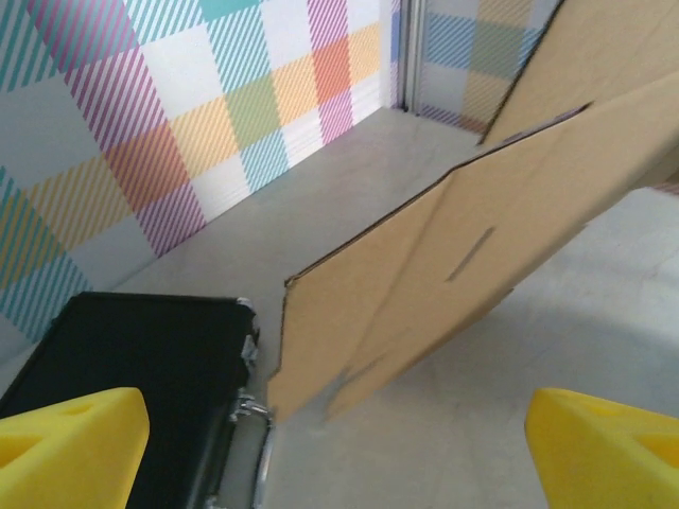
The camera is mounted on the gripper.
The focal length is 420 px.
Query: Now determine: pixel (330,208) or pixel (438,477), which is farther from the camera?
Result: Pixel (330,208)
Query: What's the spatial distance between pixel (44,19) and pixel (438,477)? No need to be exact. Don't use digits.
Result: Fifty-four centimetres
Query: What's the as-the-crow-flies distance from pixel (295,438) to pixel (330,208)? No need to be exact. Don't use digits.
Result: Thirty-four centimetres
